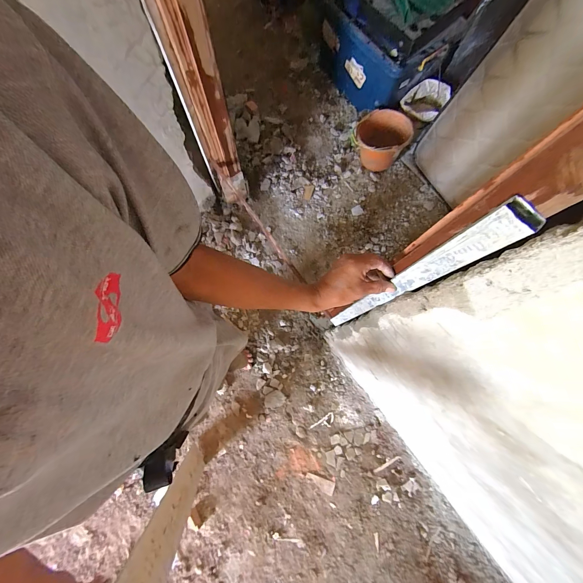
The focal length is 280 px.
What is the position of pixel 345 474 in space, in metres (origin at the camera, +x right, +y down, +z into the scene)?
(0.254, 0.864, 1.325)

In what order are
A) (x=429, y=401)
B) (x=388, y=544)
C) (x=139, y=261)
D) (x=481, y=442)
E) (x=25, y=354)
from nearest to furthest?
1. (x=25, y=354)
2. (x=139, y=261)
3. (x=481, y=442)
4. (x=429, y=401)
5. (x=388, y=544)

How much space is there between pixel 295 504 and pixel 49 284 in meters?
1.520

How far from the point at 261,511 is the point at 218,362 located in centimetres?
117.2

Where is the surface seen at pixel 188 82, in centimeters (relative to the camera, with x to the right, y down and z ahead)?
(-30.3, -61.7, 83.1)

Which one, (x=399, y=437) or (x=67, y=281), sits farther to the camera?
(x=399, y=437)

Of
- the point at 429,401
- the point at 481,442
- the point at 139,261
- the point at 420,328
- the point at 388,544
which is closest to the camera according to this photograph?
the point at 139,261

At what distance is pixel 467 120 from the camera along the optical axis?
51.18 inches

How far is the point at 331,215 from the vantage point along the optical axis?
154.9cm

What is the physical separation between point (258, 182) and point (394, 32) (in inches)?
35.84

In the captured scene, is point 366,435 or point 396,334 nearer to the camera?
point 396,334

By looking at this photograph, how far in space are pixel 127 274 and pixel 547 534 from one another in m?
0.826

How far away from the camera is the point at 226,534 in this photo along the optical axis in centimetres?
126.6

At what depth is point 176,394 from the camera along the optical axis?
0.379 meters

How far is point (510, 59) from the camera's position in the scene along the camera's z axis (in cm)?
107.8

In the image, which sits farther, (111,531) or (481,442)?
(111,531)

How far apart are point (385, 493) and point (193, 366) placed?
1.343 meters

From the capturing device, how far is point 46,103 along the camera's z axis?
13.7cm

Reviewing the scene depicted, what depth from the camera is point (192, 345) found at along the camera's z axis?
337mm

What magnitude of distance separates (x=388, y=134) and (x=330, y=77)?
56.0 centimetres

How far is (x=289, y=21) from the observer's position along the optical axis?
174.5 cm

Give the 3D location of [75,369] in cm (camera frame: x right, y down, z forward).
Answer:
(-15.6, 5.7, 20.3)

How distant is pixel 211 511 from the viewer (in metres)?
1.274
